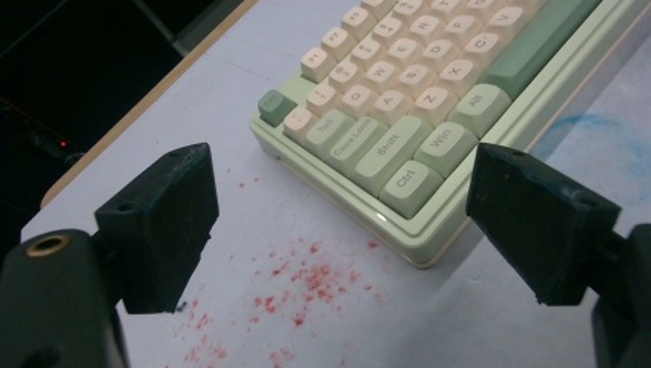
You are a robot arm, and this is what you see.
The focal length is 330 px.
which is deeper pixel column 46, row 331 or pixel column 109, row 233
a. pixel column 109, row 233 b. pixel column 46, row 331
a

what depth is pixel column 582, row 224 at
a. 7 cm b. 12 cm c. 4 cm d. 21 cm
a

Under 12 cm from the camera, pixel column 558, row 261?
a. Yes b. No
a

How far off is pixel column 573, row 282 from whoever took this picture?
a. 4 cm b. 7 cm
b

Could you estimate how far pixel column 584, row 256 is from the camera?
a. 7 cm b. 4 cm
a

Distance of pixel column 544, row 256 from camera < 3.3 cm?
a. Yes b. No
b

